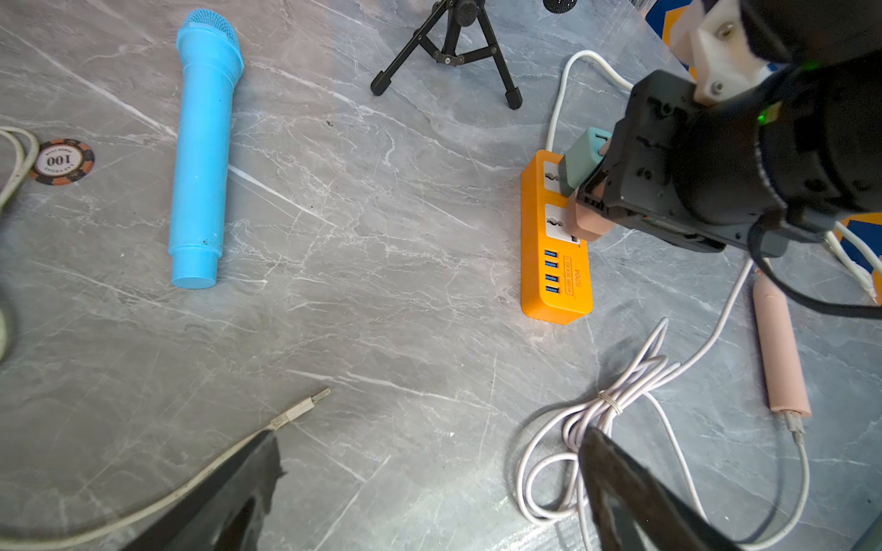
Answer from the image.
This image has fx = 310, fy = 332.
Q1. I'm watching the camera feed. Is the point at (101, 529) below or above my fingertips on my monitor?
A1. Below.

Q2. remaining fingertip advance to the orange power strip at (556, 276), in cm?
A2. 16.9 centimetres.

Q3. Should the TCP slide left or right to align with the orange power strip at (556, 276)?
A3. Right.

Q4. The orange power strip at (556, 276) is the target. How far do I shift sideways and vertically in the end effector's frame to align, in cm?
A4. 10.6 centimetres right, 3.5 centimetres down.

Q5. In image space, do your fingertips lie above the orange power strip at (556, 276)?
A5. No.

